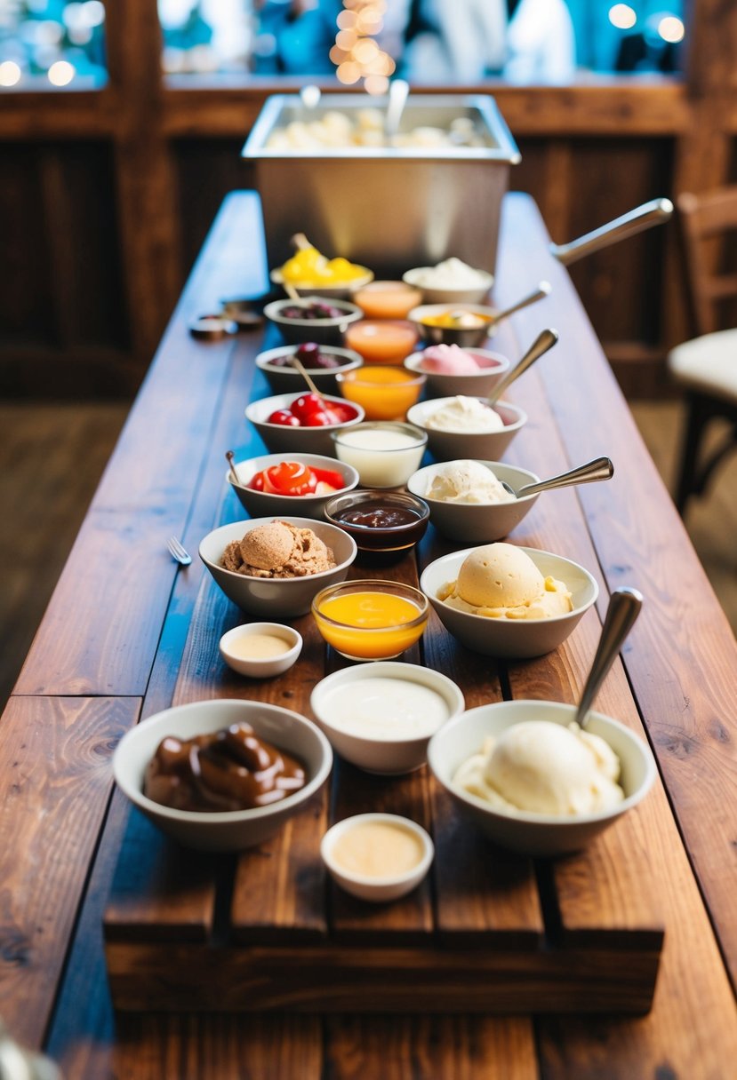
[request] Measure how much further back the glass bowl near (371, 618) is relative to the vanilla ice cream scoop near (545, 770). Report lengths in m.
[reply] 0.208 m
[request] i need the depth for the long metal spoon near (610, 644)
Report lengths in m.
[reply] 1.084 m
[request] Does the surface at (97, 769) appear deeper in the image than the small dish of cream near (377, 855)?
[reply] yes
